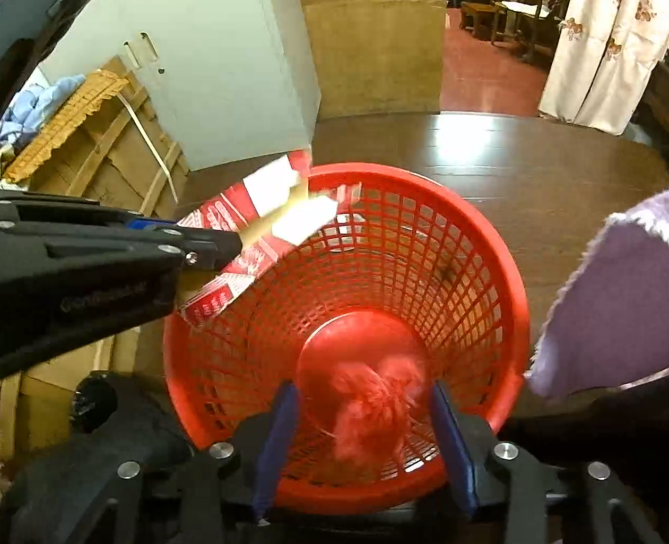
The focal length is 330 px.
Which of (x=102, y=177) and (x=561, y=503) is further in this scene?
(x=102, y=177)

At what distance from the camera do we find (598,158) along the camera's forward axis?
97.9cm

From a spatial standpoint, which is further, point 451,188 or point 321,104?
point 321,104

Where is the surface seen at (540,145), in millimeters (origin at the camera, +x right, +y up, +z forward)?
(795, 529, 1043)

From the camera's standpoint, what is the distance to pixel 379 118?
1203 millimetres

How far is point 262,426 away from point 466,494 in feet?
0.19

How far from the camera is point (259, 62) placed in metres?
0.76

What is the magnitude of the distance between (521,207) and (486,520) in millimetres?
1017

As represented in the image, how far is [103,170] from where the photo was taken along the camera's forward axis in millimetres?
694

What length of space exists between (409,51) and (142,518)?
4.561 feet

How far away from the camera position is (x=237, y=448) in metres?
0.07

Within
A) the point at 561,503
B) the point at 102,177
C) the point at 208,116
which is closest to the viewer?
the point at 561,503

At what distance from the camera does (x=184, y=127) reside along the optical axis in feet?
3.06

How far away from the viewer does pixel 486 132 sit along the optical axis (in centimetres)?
111.1

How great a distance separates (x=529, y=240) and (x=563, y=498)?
921 mm

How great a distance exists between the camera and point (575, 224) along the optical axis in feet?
2.67

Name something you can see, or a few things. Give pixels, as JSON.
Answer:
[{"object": "torn red-and-white beer carton", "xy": [258, 221]}, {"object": "red mesh waste basket", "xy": [470, 274]}]

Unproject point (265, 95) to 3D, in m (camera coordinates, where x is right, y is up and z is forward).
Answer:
(-0.215, 0.531, 0.864)
